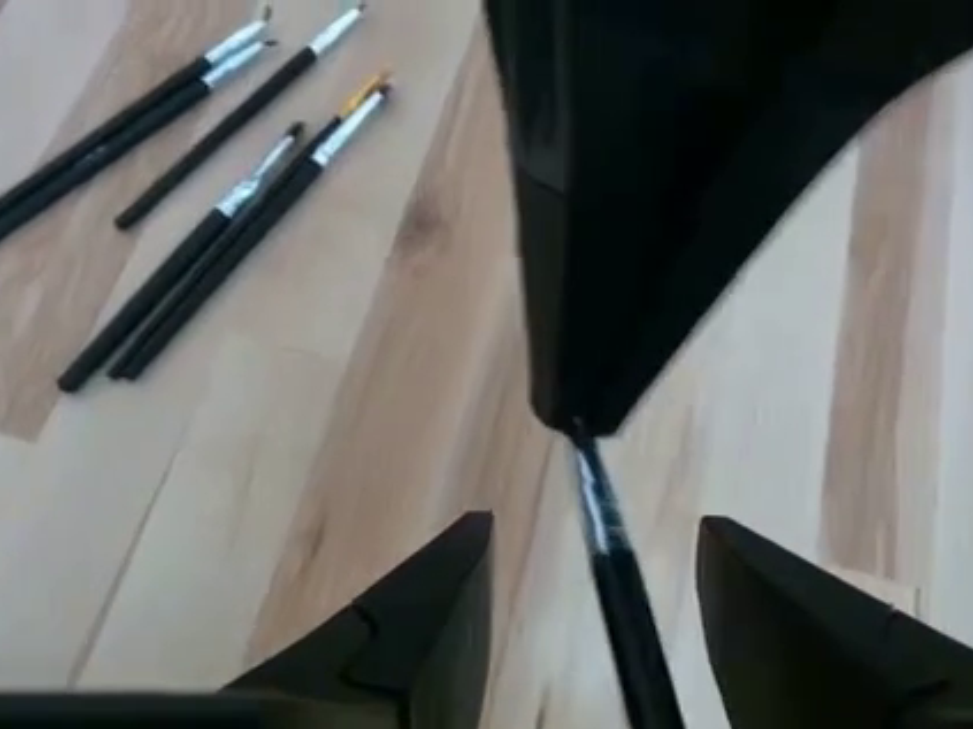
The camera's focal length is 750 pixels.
**Question:** What distance lies between the silver ferrule seen at (330, 35) and the tips of the gripper?
**Answer:** Distance is 279 mm.

